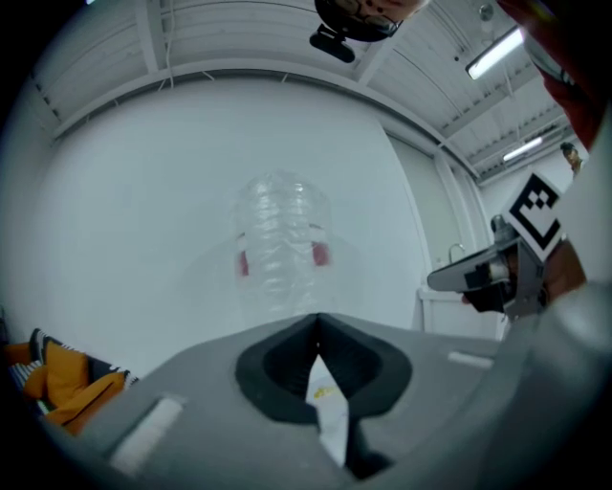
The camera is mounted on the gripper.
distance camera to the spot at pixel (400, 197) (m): 0.932
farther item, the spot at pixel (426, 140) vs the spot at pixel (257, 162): spot at pixel (426, 140)
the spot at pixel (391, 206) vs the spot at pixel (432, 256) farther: spot at pixel (432, 256)
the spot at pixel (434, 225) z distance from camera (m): 1.253
